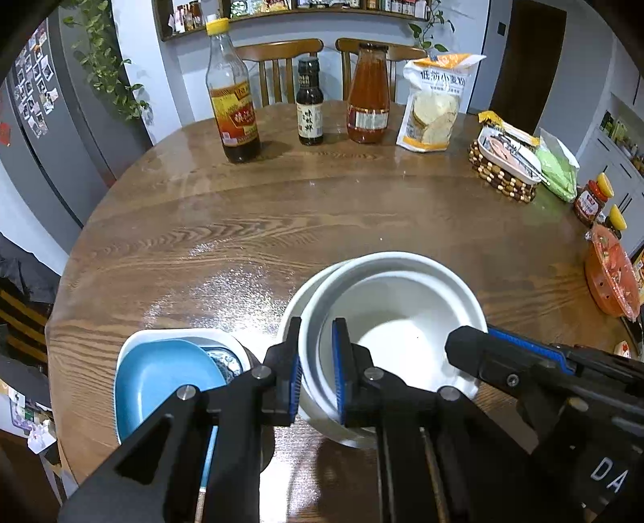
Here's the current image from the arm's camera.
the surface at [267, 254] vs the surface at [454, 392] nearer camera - The surface at [454, 392].
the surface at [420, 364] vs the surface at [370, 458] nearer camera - The surface at [420, 364].
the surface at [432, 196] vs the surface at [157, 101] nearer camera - The surface at [432, 196].
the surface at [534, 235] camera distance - 11.4 inches.
